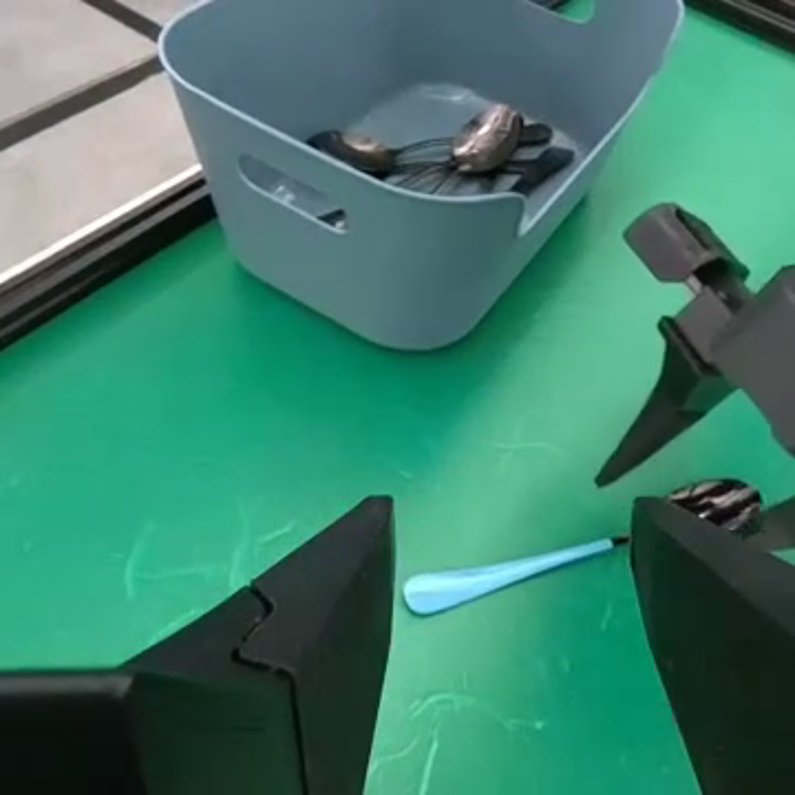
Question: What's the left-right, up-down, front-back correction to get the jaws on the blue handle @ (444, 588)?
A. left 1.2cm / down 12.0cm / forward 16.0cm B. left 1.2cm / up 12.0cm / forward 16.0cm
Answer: A.

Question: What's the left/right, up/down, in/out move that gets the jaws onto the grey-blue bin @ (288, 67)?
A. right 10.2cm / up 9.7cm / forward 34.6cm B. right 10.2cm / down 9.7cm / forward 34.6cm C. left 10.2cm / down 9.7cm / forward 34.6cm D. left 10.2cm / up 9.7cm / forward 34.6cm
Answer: D.

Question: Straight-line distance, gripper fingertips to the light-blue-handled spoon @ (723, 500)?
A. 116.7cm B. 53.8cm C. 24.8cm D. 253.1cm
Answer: C.

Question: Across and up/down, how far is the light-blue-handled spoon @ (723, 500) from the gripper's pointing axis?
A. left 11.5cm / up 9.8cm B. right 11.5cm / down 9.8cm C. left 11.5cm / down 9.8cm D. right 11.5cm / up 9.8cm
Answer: B.

